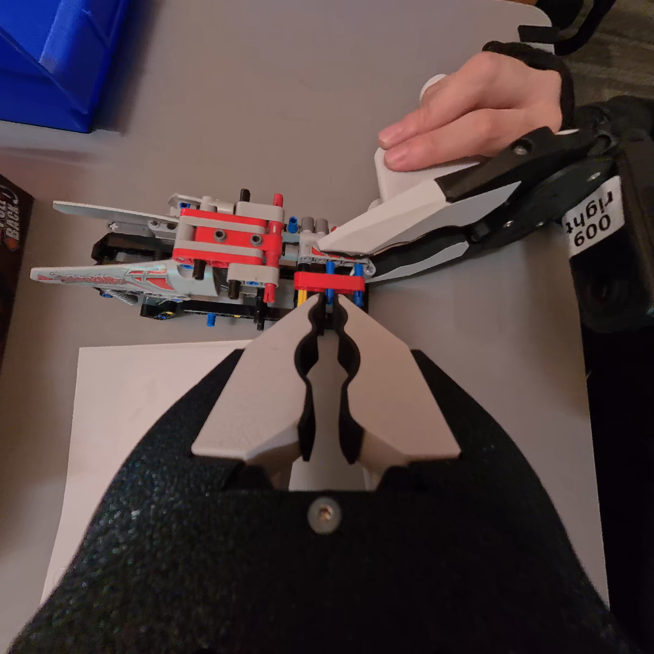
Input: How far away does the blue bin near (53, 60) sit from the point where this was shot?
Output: I'd estimate 0.177 m.
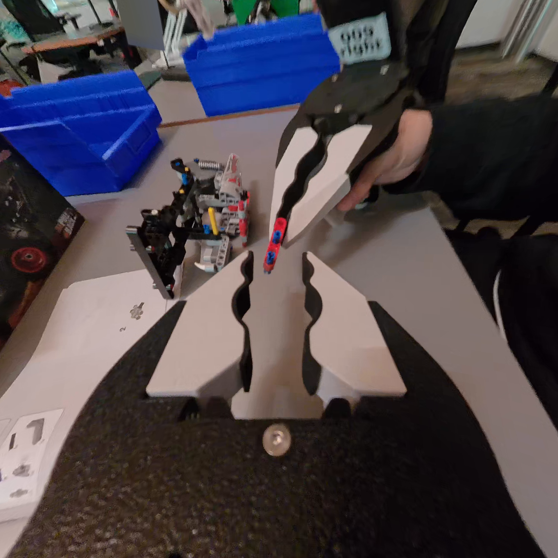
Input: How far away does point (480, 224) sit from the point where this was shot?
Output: I'd estimate 1.101 m.
